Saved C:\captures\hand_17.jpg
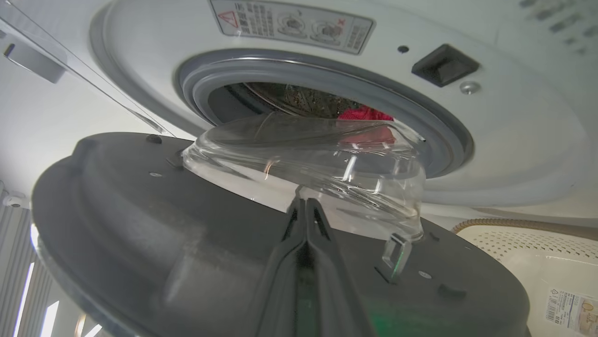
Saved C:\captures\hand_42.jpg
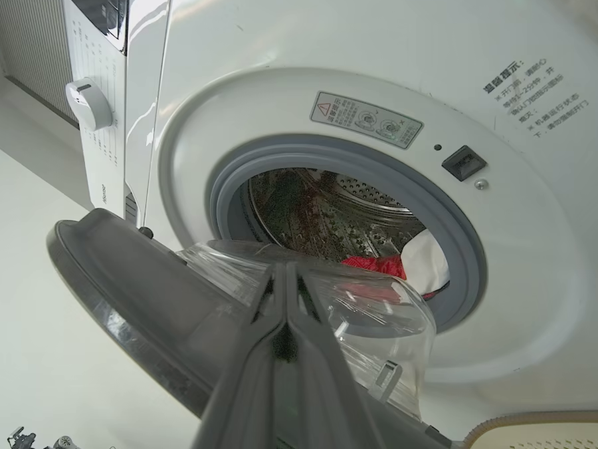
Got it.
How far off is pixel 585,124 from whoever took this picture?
169 mm.
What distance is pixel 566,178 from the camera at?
194 mm.
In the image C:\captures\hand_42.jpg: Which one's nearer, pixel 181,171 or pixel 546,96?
Pixel 546,96.
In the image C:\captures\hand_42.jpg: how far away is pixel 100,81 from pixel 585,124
374 mm.
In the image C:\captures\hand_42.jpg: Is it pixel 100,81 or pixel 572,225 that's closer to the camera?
Pixel 572,225.
